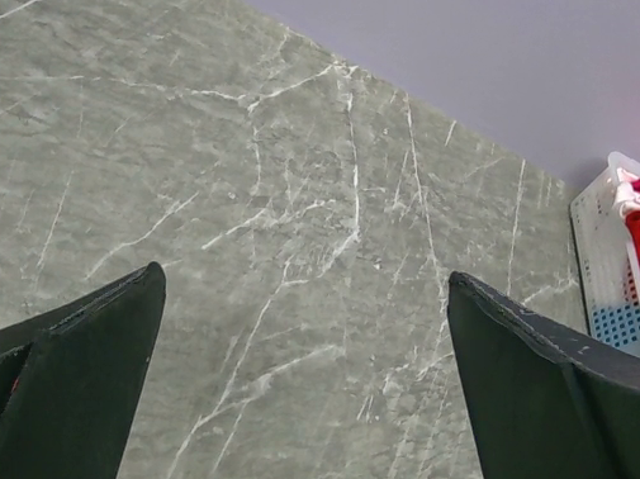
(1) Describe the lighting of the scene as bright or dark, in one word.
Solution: Bright
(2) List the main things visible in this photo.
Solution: Gripper fingers, grey marbled surface, white basket, red item
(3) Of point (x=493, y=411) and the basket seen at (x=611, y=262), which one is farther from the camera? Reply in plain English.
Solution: Probably the basket seen at (x=611, y=262).
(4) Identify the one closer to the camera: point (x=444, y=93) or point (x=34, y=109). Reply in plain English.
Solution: Point (x=34, y=109).
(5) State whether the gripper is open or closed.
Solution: The gripper is open.
